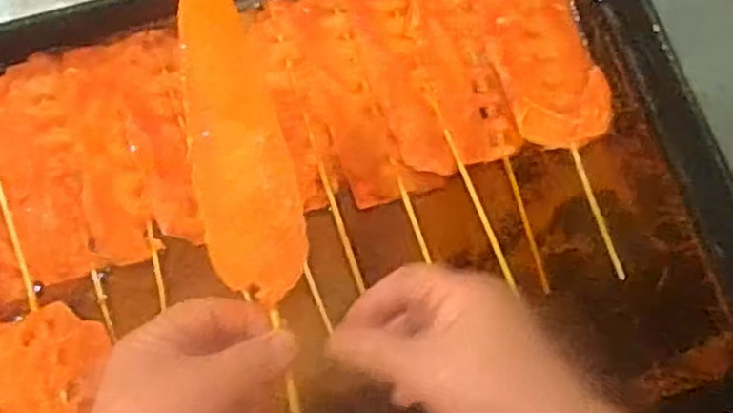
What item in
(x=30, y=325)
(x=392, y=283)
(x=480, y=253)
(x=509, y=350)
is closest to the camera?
(x=509, y=350)

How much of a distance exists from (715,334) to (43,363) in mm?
464

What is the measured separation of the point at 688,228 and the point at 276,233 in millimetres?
334

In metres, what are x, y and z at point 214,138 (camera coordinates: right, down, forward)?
(-0.080, -0.036, 0.375)

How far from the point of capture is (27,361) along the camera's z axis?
18.40 inches

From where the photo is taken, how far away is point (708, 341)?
20.87 inches

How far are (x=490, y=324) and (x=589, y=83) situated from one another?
0.30 m

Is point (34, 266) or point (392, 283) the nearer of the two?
point (392, 283)

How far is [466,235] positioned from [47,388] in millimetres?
307

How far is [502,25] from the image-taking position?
56.6 cm

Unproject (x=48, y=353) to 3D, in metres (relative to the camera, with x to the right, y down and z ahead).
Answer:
(-0.210, 0.097, 0.464)

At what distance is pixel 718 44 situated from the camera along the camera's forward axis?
2.135 ft

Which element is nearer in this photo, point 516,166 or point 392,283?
point 392,283

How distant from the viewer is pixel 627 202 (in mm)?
554

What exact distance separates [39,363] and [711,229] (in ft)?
1.61

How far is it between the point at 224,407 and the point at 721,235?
0.41 meters

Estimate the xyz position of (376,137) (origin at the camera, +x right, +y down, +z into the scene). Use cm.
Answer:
(0.7, -5.2, 54.4)

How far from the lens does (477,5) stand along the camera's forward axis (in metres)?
0.58

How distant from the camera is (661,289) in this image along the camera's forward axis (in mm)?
540

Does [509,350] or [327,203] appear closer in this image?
[509,350]

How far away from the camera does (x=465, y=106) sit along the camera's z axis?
554 mm

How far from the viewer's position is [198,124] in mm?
380

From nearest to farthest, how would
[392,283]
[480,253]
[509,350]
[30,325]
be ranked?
[509,350]
[392,283]
[30,325]
[480,253]
